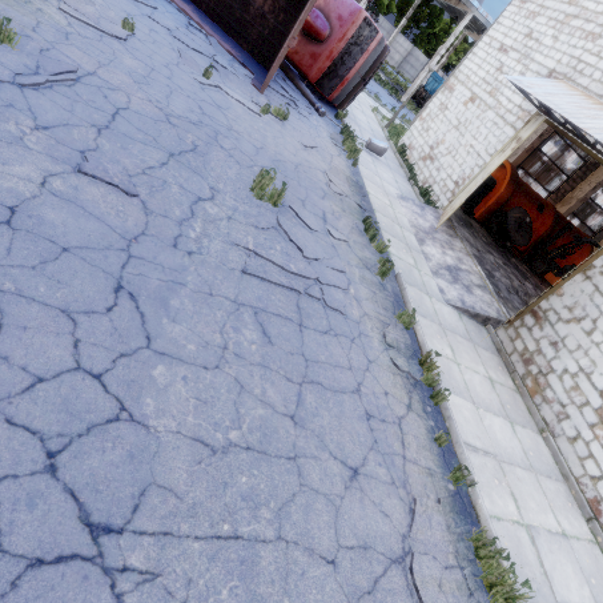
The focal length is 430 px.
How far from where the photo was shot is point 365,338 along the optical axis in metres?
6.70

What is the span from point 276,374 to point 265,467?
3.89ft

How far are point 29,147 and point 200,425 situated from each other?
391 centimetres

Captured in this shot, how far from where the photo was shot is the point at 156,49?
32.1ft

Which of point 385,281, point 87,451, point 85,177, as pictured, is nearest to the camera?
point 87,451

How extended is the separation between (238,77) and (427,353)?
9384 mm

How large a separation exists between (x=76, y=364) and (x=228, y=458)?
1.54 metres

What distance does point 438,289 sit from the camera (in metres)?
10.2

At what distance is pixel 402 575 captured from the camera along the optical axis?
4.12m

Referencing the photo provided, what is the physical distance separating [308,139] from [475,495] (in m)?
9.81

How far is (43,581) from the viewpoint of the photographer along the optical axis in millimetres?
2674

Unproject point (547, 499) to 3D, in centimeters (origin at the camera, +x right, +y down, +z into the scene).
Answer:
(401, 322, 663)

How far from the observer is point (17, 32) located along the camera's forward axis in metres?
6.68

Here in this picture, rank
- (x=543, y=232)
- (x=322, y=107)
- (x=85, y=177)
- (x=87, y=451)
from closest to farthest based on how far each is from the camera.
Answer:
(x=87, y=451), (x=85, y=177), (x=322, y=107), (x=543, y=232)

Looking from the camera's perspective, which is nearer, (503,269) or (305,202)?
(305,202)

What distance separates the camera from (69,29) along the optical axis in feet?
26.0

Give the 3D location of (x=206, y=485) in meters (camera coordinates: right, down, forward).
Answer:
(-0.79, 1.56, 3.65)

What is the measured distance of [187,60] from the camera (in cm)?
1039

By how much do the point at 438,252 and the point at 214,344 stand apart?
345 inches

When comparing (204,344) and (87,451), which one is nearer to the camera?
(87,451)

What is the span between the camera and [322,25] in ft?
46.9

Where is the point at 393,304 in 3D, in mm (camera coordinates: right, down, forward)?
(1798, 56, 8156)

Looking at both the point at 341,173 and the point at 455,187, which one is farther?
the point at 455,187
